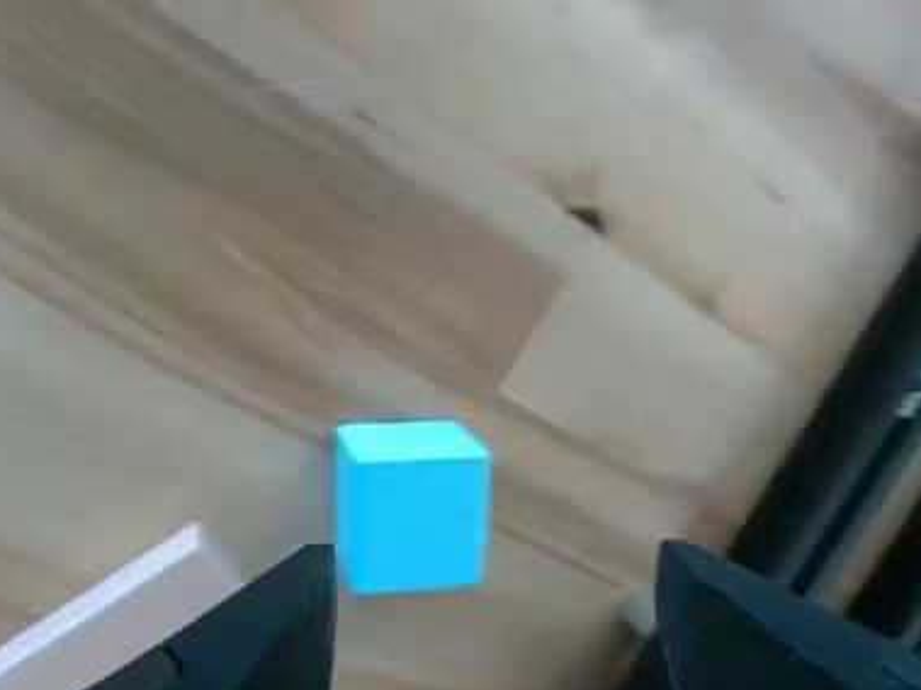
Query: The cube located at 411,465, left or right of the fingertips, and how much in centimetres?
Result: 1.5cm left
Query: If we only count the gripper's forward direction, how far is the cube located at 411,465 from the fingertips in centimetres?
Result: approximately 5.4cm
